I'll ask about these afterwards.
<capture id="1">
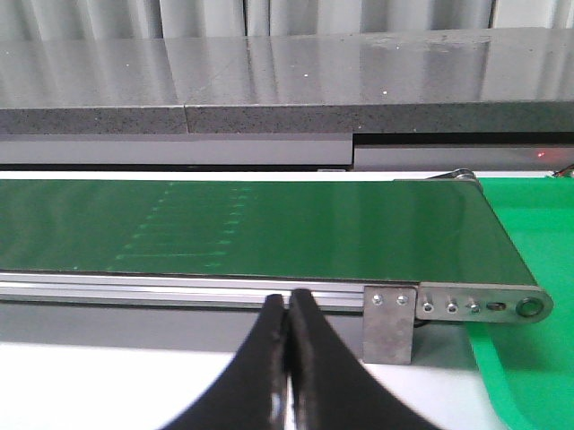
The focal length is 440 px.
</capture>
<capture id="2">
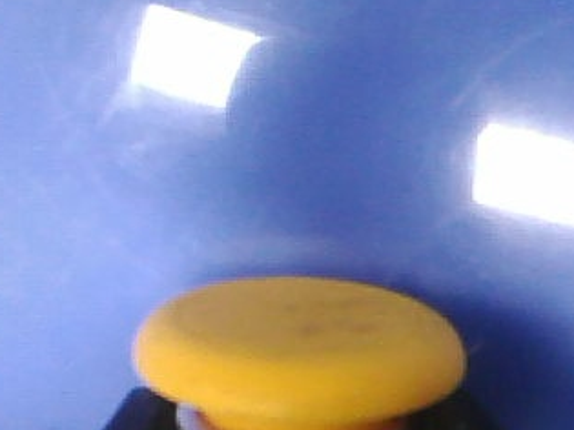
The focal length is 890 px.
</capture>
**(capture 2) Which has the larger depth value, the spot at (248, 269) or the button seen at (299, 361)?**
spot at (248, 269)

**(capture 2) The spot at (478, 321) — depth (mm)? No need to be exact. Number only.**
126

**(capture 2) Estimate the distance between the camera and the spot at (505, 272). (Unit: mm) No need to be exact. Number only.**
124

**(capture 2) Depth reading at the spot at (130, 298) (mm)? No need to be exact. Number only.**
131

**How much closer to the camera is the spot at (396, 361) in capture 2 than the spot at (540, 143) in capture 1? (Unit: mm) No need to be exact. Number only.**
474

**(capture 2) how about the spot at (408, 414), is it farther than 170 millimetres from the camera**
no

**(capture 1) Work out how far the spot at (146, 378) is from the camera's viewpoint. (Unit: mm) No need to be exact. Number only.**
317

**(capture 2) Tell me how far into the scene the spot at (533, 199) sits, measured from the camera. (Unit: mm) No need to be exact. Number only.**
123

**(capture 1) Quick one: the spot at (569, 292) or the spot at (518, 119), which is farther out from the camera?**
spot at (518, 119)

